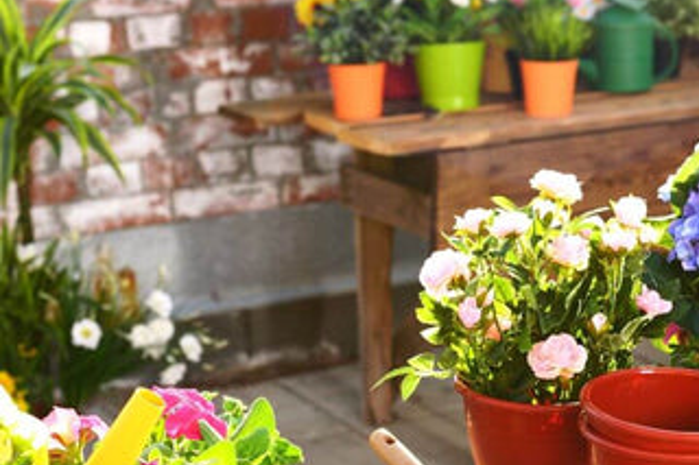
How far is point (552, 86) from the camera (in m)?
4.270
